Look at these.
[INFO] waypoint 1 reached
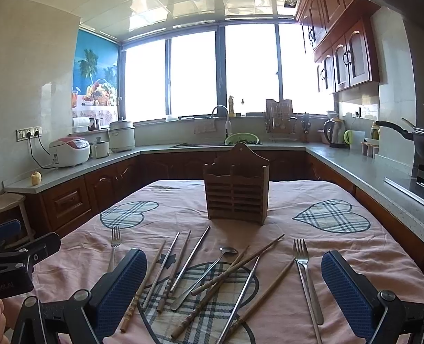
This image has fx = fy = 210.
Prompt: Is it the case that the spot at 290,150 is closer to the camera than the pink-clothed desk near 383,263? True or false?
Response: False

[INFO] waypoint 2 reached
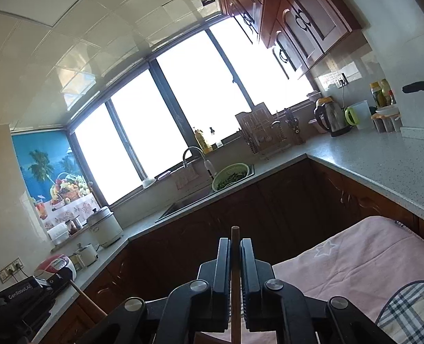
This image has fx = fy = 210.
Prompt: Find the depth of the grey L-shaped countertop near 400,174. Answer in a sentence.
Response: The grey L-shaped countertop near 400,174 sits about 36.5 centimetres away.

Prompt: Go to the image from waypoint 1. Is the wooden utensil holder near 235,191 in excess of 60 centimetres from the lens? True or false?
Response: False

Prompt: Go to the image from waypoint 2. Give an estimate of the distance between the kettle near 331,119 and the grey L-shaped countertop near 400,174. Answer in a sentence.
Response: It's about 81.5 centimetres.

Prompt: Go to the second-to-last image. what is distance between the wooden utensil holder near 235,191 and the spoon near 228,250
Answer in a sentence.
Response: They're about 14.4 centimetres apart.

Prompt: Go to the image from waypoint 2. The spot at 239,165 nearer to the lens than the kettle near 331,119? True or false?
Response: False

